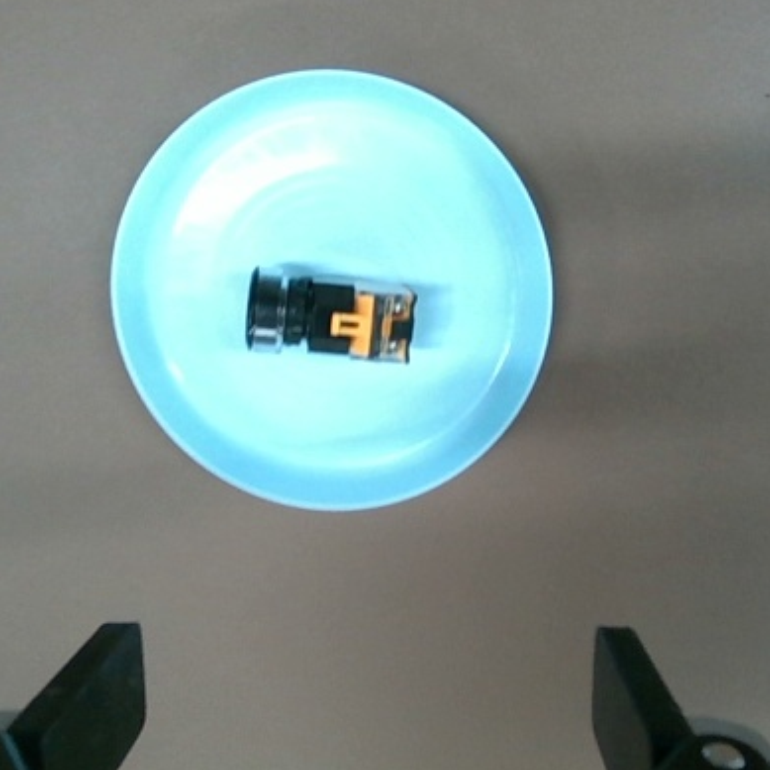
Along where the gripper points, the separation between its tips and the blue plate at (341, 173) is 17.0 centimeters.
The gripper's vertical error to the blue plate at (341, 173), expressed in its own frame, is 13.4 centimeters up.
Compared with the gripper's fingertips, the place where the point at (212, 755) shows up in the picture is lower.
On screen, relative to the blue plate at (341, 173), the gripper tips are lower.
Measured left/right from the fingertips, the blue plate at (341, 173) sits 2.1 centimeters to the left.
